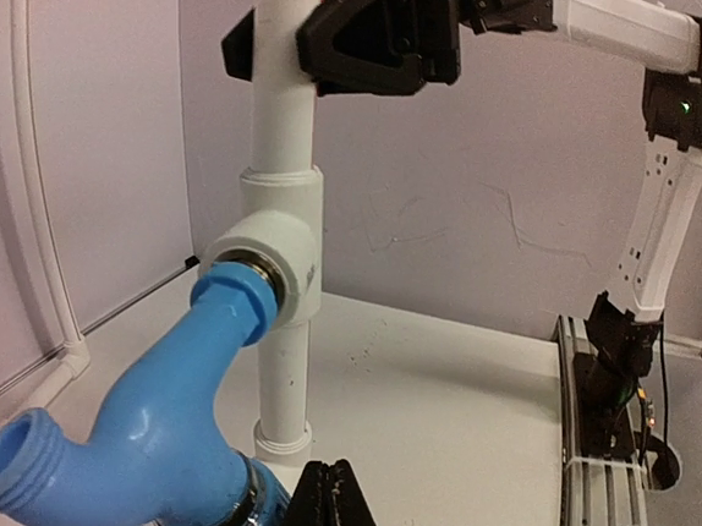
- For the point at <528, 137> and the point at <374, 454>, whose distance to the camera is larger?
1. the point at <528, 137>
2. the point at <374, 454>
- 1.
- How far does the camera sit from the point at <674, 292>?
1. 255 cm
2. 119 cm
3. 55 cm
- 3.
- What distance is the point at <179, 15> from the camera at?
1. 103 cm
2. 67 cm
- 2.
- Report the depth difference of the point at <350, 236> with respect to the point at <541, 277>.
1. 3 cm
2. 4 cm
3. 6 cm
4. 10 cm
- 4.
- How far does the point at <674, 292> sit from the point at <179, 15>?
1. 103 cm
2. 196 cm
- 1.
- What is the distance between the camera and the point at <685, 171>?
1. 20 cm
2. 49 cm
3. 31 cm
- 3.
